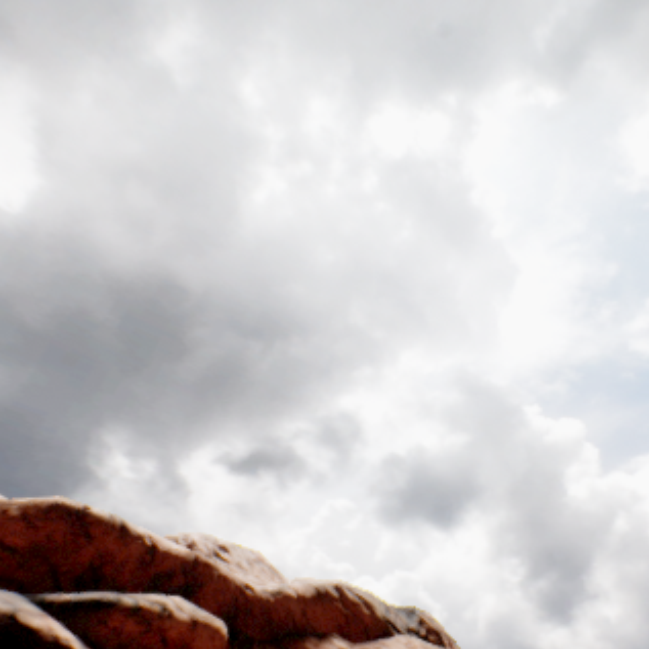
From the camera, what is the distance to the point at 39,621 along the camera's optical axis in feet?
71.0

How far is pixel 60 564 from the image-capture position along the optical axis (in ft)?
87.8

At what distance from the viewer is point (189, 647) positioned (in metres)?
24.5

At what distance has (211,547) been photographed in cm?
3942

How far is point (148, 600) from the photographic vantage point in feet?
80.9

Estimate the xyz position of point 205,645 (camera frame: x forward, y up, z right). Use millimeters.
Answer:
(24953, -12325, -4226)

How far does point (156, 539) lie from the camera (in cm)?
2968

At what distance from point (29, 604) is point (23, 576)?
13.8 ft

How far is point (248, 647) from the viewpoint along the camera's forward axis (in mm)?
27564

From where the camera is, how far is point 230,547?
40.8 meters

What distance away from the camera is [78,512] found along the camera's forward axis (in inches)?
1126

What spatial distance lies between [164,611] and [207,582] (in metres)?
4.58

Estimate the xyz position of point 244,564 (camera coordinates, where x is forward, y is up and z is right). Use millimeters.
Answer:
(39666, -14712, -4402)

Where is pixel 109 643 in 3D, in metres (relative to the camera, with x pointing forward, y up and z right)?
(23.08, -11.06, -7.01)
